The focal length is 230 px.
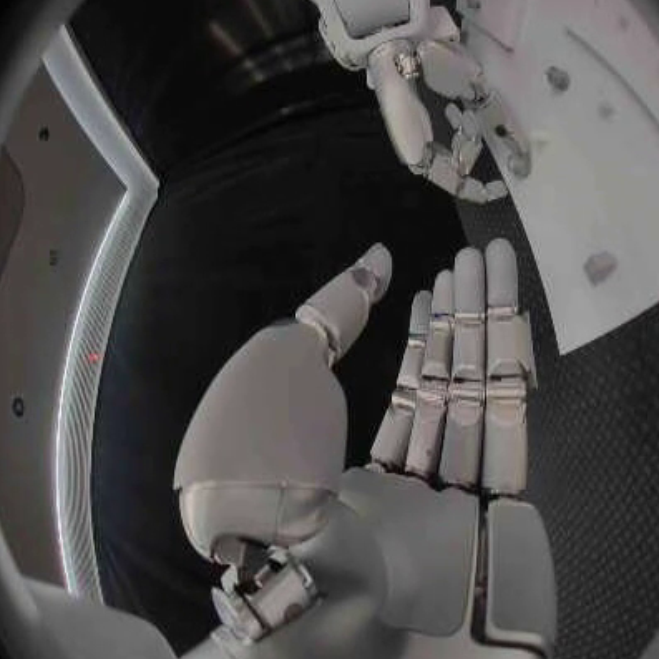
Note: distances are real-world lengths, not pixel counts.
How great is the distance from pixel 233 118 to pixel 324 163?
0.785 m

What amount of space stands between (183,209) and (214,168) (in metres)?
0.300

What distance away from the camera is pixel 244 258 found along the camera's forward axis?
0.899 m

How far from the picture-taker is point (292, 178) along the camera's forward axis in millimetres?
990

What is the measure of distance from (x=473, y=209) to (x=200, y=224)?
1263mm

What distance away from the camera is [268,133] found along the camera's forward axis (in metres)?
1.230

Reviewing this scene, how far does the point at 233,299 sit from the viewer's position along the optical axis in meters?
0.840

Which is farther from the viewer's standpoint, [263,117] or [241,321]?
[263,117]

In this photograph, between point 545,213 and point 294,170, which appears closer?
point 545,213

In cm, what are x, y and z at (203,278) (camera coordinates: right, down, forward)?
(-57.2, -18.7, 93.5)

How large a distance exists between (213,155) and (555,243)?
1.878m

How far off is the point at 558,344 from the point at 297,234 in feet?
2.772

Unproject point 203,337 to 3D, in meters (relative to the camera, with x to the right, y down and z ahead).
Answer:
(-0.498, 0.022, 0.822)

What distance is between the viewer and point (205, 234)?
1.044m

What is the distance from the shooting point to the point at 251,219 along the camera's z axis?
0.973 meters

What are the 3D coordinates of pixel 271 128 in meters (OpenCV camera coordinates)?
(-0.404, -1.038, 1.240)

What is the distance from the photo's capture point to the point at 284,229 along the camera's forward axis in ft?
2.903

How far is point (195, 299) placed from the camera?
0.905 meters

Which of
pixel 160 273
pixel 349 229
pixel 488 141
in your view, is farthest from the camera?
pixel 160 273

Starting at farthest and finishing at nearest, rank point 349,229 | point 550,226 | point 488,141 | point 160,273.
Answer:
point 160,273 → point 349,229 → point 488,141 → point 550,226

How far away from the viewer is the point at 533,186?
0.494 feet

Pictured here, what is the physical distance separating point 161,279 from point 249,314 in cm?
68.7
